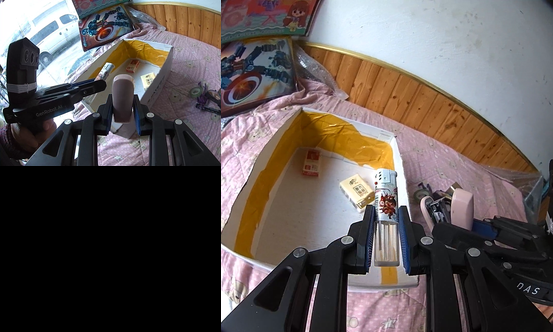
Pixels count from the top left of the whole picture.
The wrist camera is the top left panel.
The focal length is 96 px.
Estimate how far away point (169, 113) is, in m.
0.247
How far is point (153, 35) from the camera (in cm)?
59.4
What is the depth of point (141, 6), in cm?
63.1
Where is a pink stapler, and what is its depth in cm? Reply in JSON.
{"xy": [123, 91], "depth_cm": 9.1}
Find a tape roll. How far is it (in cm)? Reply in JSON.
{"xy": [196, 91], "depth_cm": 24.7}
